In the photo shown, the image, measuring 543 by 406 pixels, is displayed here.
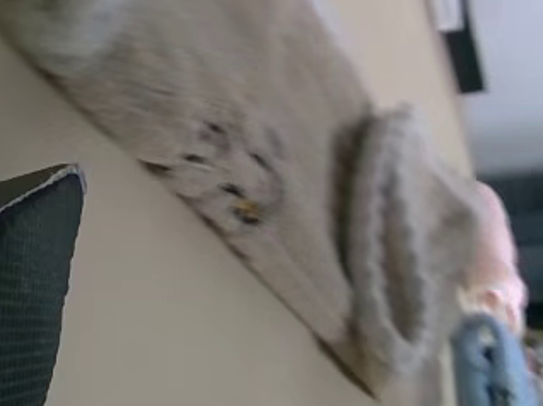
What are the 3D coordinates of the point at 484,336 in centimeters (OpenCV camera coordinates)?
(16.9, 10.6, 55.4)

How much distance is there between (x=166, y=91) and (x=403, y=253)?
0.502 feet

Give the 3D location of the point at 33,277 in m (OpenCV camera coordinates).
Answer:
(-0.029, 0.009, 0.083)

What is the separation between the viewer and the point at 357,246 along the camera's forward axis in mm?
256

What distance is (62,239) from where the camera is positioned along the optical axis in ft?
0.312

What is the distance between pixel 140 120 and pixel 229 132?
0.040m

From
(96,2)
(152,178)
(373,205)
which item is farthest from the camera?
(373,205)

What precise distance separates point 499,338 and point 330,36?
0.374 m

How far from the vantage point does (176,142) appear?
150 mm

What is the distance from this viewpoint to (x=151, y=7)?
0.461 ft

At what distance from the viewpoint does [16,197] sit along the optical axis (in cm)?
8.1

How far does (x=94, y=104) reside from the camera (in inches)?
4.90

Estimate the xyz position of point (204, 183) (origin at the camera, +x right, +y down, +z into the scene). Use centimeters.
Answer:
(-1.6, -0.5, 16.1)

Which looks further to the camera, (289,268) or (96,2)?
(289,268)

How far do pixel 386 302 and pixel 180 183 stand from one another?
0.456 ft

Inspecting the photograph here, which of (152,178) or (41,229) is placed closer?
(41,229)

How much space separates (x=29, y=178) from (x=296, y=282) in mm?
129

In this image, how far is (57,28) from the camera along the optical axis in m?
0.113

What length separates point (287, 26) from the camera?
22.9cm

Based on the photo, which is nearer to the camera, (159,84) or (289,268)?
(159,84)

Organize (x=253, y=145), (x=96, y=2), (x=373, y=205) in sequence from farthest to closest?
(x=373, y=205)
(x=253, y=145)
(x=96, y=2)

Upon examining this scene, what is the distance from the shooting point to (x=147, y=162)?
144mm
